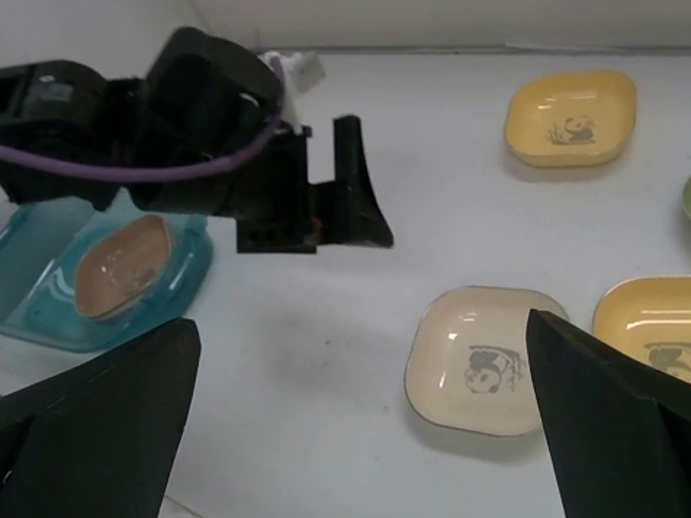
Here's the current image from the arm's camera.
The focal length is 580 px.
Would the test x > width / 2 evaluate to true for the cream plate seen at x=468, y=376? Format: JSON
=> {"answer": "yes"}
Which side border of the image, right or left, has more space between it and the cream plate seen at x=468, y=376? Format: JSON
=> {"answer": "left"}
